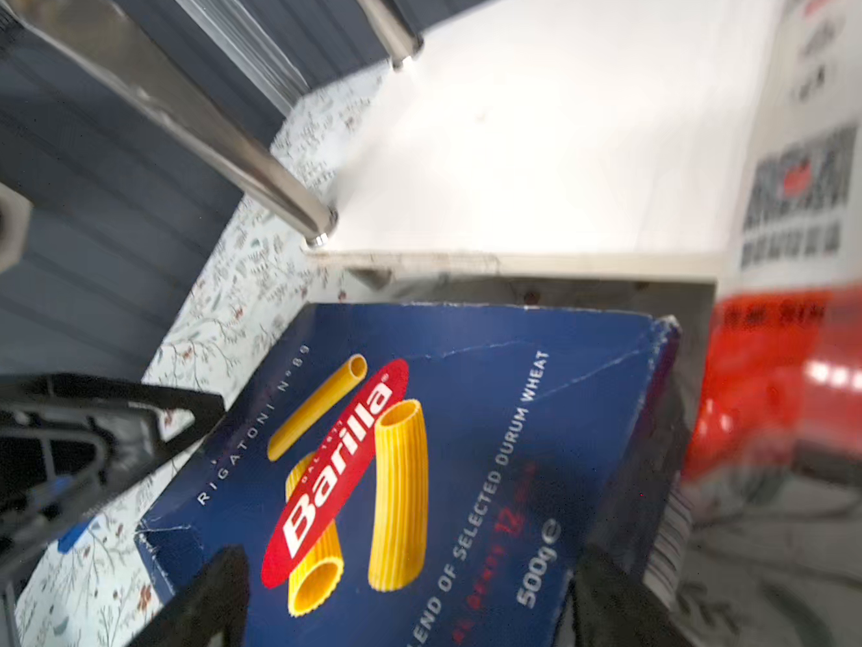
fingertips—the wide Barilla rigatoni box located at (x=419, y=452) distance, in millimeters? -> 45
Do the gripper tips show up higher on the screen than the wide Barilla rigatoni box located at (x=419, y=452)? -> no
